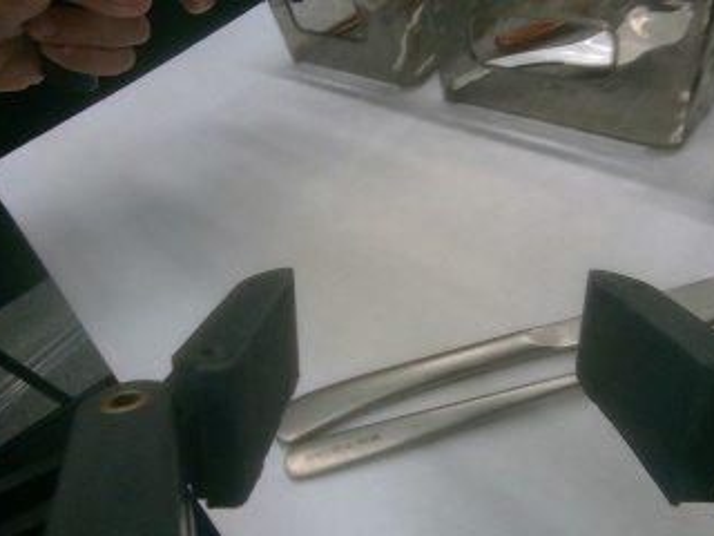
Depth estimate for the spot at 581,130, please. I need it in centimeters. 25.4 cm
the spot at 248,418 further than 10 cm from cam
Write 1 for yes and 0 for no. 0
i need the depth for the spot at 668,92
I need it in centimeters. 20.6 cm
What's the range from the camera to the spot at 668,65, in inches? 7.8 in
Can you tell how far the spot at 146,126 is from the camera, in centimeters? 42.6 cm
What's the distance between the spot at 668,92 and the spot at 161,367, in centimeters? 26.8 cm
